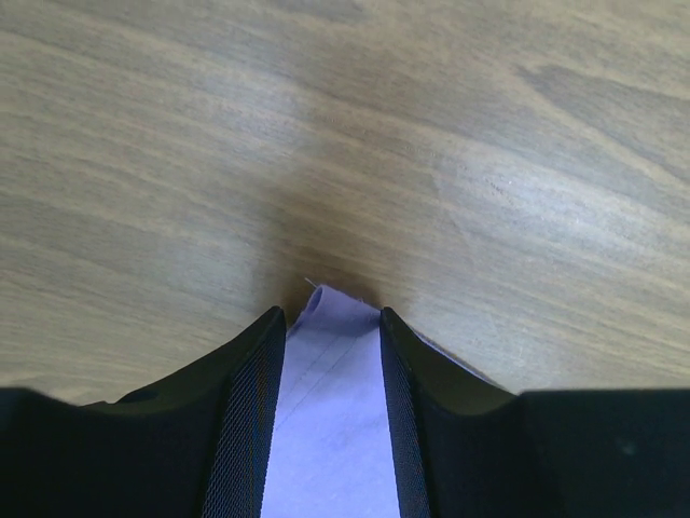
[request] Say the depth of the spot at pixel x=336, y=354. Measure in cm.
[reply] 16 centimeters
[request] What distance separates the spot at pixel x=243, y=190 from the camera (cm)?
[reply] 14 centimeters
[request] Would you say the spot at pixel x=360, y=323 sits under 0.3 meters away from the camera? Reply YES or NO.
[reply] YES
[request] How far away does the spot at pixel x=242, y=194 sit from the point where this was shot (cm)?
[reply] 14 centimeters
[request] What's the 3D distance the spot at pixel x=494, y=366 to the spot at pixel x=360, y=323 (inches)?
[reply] 2 inches
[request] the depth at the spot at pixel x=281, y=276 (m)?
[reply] 0.15 meters
